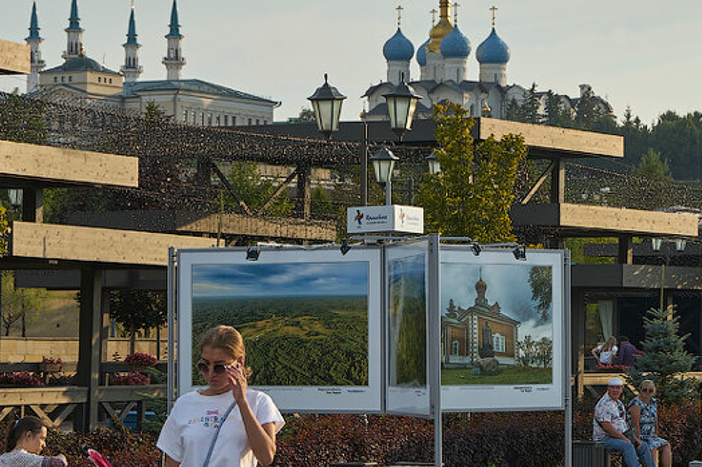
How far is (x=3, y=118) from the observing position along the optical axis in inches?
2155

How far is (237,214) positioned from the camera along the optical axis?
40.1 m

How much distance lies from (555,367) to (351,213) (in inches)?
112

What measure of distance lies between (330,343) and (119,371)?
2702 centimetres

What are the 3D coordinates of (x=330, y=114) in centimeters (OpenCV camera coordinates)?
(-24, -140, 1998)

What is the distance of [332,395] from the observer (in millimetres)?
14475

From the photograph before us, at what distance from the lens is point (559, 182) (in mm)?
42401

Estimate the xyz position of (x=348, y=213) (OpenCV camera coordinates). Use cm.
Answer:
(-1, -15, 1300)

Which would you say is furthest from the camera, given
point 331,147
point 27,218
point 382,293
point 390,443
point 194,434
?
point 331,147

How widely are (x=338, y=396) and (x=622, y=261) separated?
3125 cm

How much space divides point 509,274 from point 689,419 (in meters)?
11.3

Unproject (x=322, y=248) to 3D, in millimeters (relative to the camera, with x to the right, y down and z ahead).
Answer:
(-247, 128, 14669)

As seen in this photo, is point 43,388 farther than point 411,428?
Yes

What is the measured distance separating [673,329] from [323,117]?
1069cm

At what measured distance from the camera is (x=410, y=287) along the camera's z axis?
14293 millimetres

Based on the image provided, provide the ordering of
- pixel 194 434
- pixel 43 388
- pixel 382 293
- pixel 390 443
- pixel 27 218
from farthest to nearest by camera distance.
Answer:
1. pixel 27 218
2. pixel 43 388
3. pixel 390 443
4. pixel 382 293
5. pixel 194 434

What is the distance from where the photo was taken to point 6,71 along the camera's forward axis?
1155 inches

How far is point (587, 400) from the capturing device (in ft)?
103

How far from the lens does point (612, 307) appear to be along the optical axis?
61274 millimetres

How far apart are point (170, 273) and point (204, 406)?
25.6ft

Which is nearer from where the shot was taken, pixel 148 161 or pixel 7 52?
pixel 7 52

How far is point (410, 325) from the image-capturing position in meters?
14.2

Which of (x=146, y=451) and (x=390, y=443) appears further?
(x=390, y=443)
